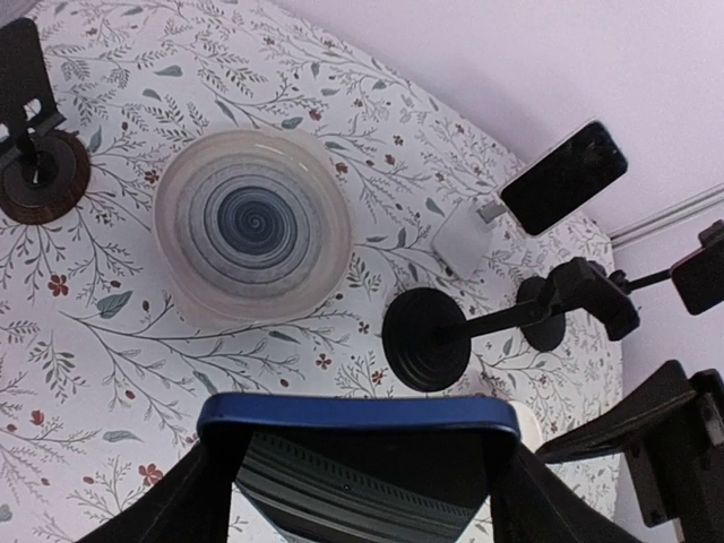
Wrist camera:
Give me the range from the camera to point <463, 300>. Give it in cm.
44.9 cm

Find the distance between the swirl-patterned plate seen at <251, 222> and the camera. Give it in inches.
13.1 in

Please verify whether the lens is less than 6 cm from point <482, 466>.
No

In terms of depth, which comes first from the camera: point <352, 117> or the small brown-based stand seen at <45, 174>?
The small brown-based stand seen at <45, 174>

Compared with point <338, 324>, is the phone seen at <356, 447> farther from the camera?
No

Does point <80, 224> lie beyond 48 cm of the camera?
No

